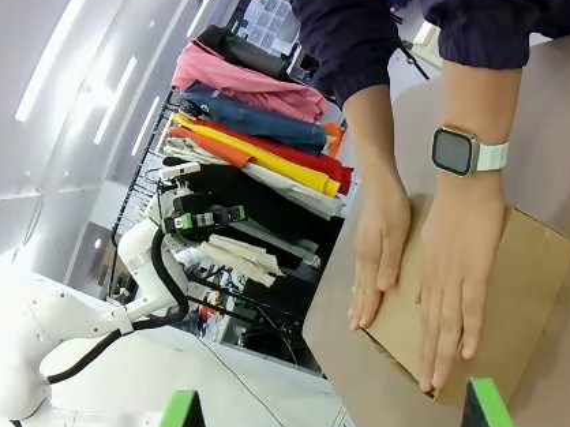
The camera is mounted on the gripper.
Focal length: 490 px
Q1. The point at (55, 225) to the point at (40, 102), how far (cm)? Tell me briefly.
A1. As the crow flies, the point at (55, 225) to the point at (40, 102) is 182.9 centimeters.

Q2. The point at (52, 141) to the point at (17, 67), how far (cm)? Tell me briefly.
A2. As the crow flies, the point at (52, 141) to the point at (17, 67) is 125.2 centimeters.

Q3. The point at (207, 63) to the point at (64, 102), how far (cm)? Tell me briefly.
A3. As the crow flies, the point at (207, 63) to the point at (64, 102) is 238.0 centimeters.

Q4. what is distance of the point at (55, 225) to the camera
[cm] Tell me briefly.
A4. Relative to the camera, the point at (55, 225) sits at a depth of 483.3 centimeters.

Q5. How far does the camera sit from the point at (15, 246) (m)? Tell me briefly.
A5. The z-distance from the camera to the point at (15, 246) is 3.857 meters.

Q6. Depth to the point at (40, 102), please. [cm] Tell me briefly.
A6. The distance from the camera to the point at (40, 102) is 337.6 centimeters.

